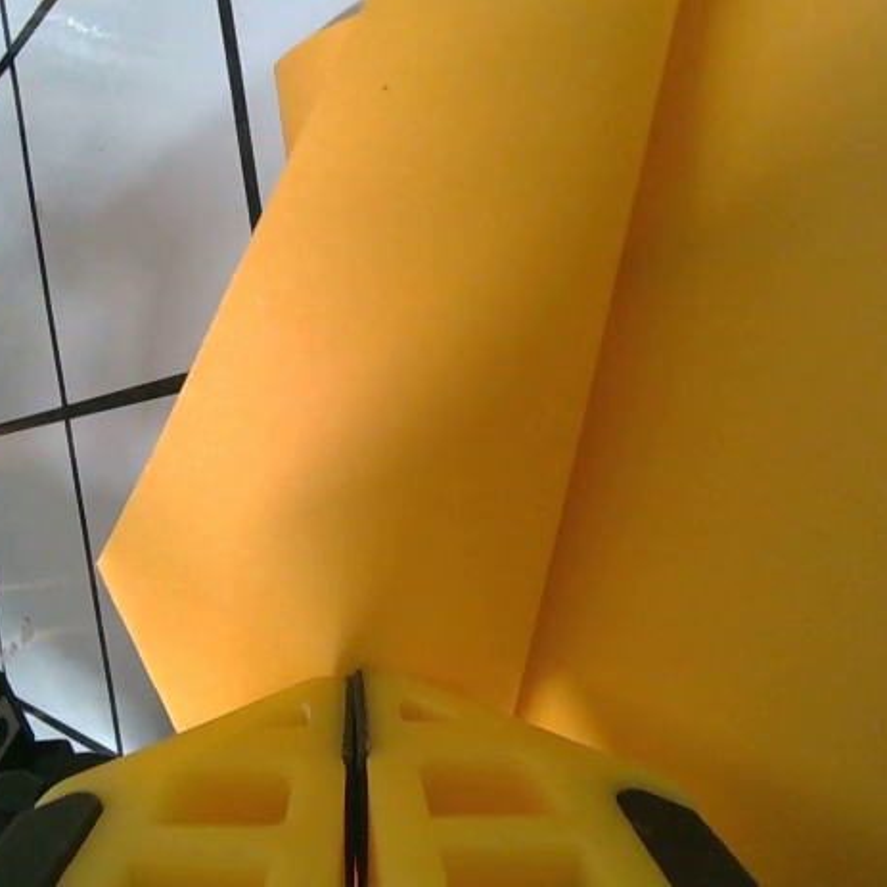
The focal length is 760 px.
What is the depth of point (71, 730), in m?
0.242
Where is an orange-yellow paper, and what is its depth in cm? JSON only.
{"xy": [347, 502], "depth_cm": 9.3}
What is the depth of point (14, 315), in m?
0.231
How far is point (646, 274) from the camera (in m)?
0.084
